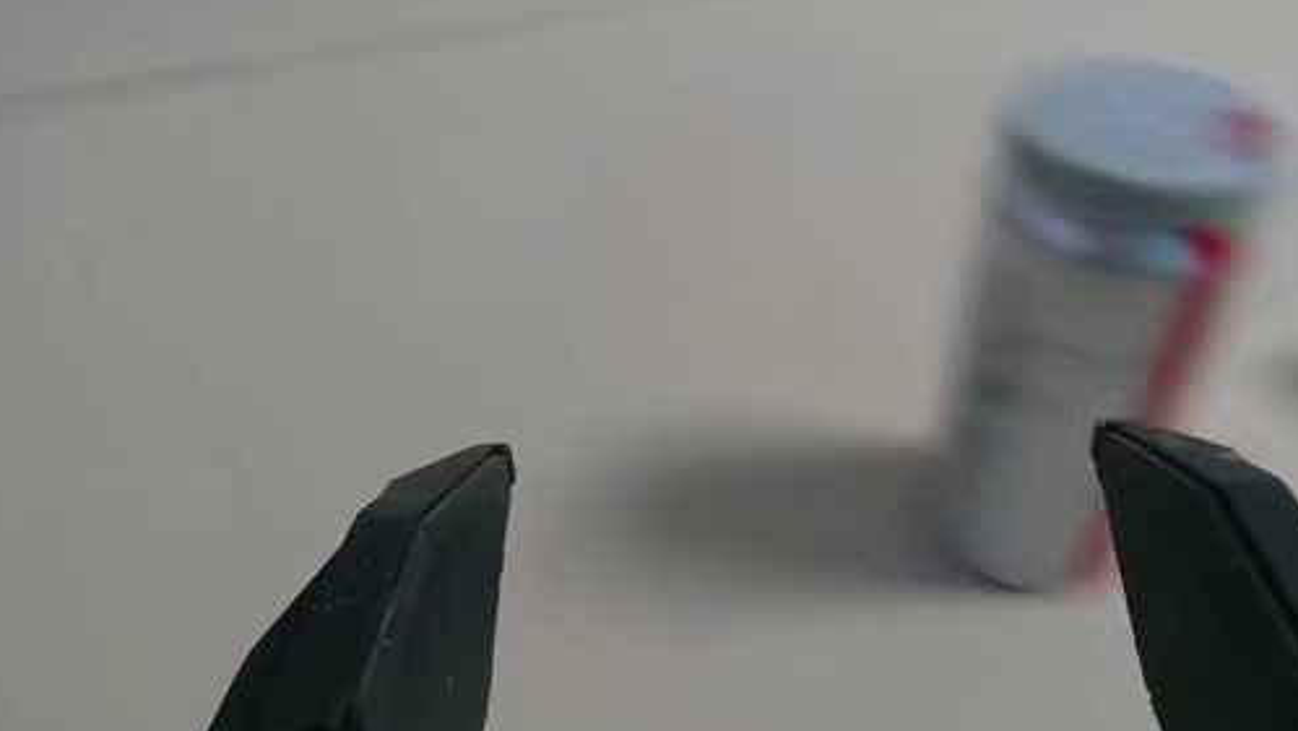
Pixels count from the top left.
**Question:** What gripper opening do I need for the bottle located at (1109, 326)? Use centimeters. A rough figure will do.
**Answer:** about 4 centimeters

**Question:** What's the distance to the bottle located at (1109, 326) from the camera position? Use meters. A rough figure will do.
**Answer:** about 0.19 meters

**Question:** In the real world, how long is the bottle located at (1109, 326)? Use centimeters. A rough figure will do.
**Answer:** about 11 centimeters

